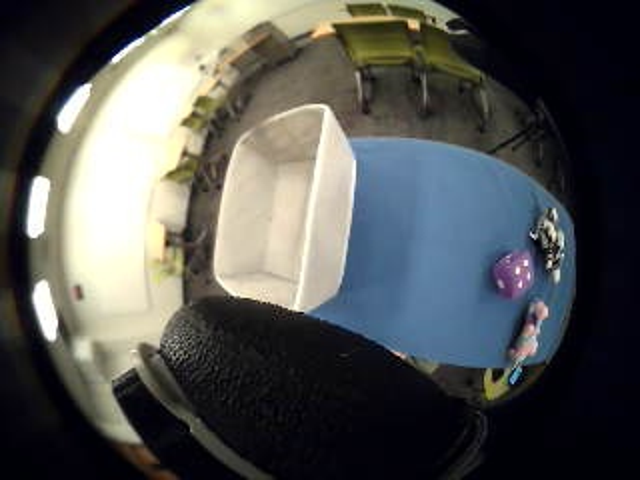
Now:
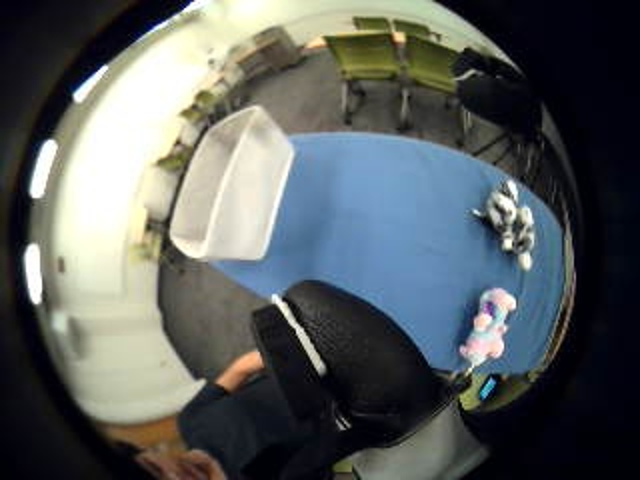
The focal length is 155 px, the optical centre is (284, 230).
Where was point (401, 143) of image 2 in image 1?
[466, 153]
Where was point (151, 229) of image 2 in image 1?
[170, 244]
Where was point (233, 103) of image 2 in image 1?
[234, 104]
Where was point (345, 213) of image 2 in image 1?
[427, 236]
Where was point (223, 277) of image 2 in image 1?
hidden
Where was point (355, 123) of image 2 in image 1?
[374, 112]
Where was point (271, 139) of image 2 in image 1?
[340, 150]
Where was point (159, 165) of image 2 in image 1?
[168, 177]
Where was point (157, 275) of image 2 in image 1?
[181, 288]
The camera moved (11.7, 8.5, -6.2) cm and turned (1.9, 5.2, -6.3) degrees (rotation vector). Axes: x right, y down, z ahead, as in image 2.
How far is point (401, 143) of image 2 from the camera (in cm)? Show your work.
Same point in image 1: (466, 153)
Lens distortion: too large to triangulate
Estimated depth ≈ 26.7 cm
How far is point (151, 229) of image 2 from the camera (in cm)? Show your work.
Same point in image 1: (170, 244)
Lens distortion: too large to triangulate
Estimated depth ≈ 157.2 cm
